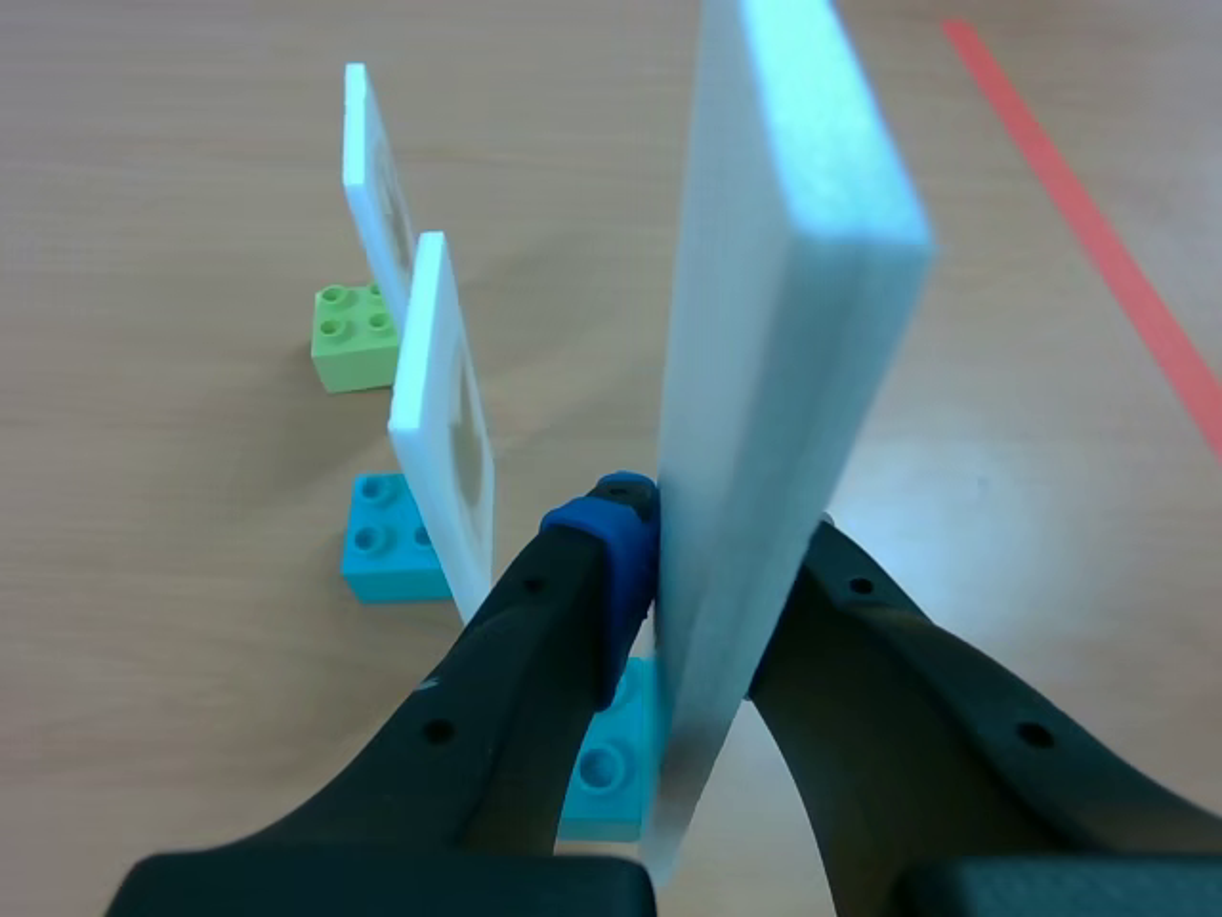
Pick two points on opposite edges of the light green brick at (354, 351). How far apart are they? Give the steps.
True size ≈ 3.4 cm
Edges: (354, 287), (354, 390)
Apparent size = 390 - 287 = 103 px
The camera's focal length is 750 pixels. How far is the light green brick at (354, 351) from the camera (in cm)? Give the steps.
Distance from the camera = focal length × true size / apparent size = 750 × 3.4 / 103 = 24.8 cm
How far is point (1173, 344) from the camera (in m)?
0.28
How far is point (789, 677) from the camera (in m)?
0.10
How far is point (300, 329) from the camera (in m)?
0.27
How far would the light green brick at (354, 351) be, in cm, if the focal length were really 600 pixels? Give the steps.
Distance from the camera = focal length × true size / apparent size = 600 × 3.4 / 103 = 19.8 cm
